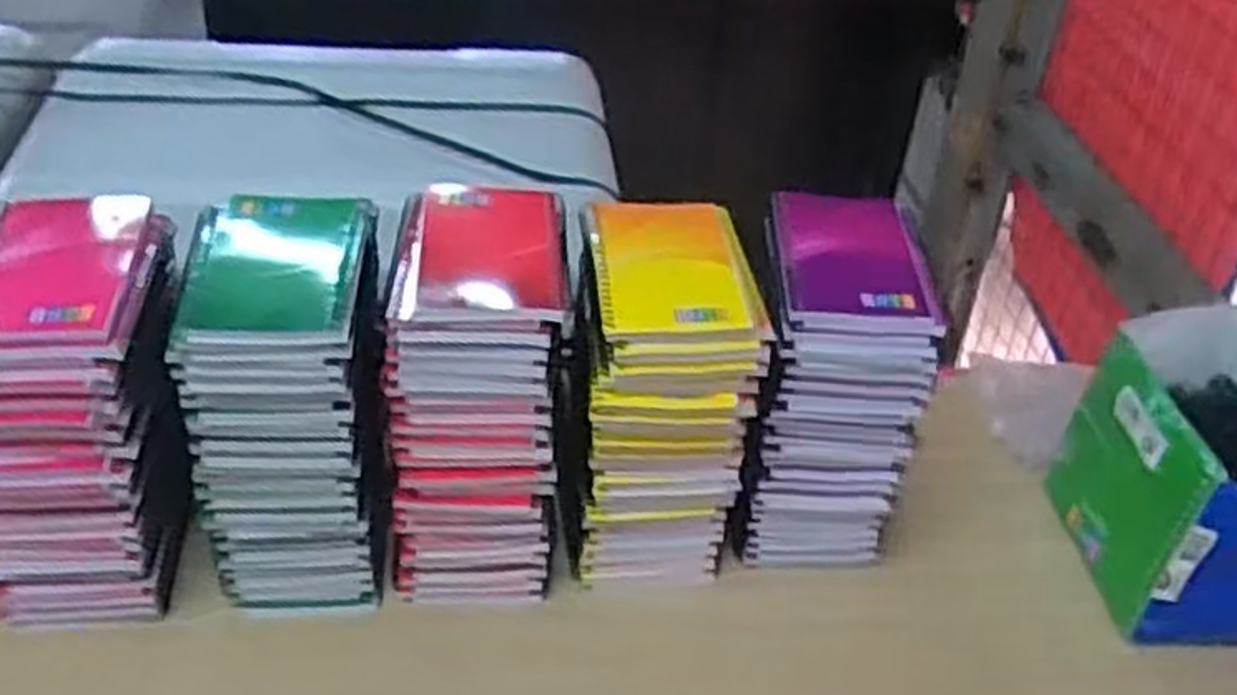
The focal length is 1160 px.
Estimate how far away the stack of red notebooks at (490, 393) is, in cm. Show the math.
Edge pixels: (484, 186), (466, 600)
Actual span ≈ 26.4 cm
Span in the image = sqrt((484 - 466)^2 + (600 - 186)^2) = 414 px
Depth = focal length * actual span / span in the image = 1160 * 26.4 / 414 = 74.0 cm
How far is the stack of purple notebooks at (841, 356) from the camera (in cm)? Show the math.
Edge pixels: (865, 198), (827, 566)
Actual span ≈ 24.1 cm
Span in the image = sqrt((865 - 827)^2 + (566 - 198)^2) = 370 px
Depth = focal length * actual span / span in the image = 1160 * 24.1 / 370 = 75.6 cm
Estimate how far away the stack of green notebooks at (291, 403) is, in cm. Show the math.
Edge pixels: (268, 196), (284, 610)
Actual span ≈ 25.7 cm
Span in the image = sqrt((284 - 268)^2 + (610 - 196)^2) = 414 px
Depth = focal length * actual span / span in the image = 1160 * 25.7 / 414 = 72.0 cm
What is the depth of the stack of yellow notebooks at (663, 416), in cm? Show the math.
Edge pixels: (680, 202), (672, 579)
Actual span ≈ 23.8 cm
Span in the image = sqrt((680 - 672)^2 + (579 - 202)^2) = 377 px
Depth = focal length * actual span / span in the image = 1160 * 23.8 / 377 = 73.2 cm
